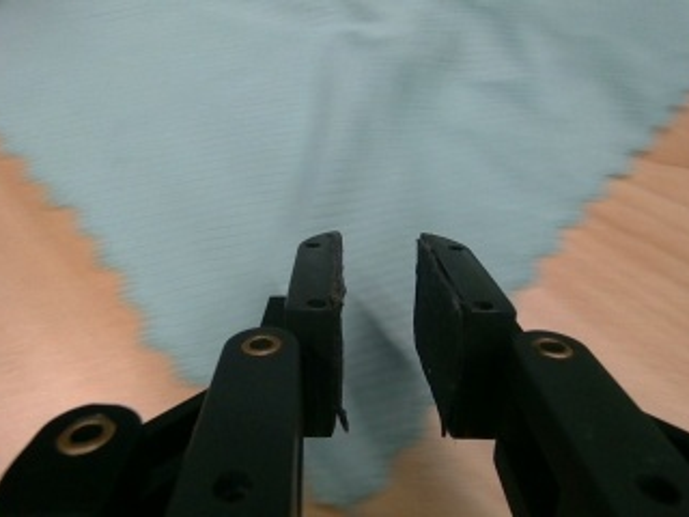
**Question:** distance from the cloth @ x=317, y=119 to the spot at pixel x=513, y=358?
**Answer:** Approximately 11.2 centimeters.

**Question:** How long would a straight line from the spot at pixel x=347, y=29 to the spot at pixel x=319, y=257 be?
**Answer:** Approximately 12.4 centimeters.

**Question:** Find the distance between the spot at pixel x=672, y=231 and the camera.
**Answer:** Approximately 14.2 centimeters.

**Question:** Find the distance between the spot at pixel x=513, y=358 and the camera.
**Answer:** Approximately 6.9 centimeters.

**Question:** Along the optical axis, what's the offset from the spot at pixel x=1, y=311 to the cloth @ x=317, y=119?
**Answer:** Approximately 3.4 centimeters.

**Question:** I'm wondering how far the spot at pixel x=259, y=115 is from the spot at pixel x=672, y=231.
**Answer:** Approximately 13.5 centimeters.

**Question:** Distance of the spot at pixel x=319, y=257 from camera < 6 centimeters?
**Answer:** No.

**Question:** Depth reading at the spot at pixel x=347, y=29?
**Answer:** Approximately 17.9 centimeters.

